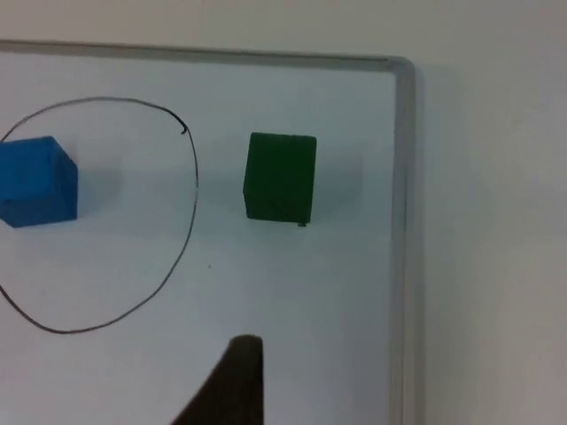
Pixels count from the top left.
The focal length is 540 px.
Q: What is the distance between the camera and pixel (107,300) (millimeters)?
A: 398mm
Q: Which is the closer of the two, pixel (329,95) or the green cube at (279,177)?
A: the green cube at (279,177)
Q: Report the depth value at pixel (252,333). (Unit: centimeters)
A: 38.3cm
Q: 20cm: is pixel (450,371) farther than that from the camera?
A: yes
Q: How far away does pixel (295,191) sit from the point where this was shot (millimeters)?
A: 373mm
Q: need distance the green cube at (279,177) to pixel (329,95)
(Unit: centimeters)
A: 12.8cm
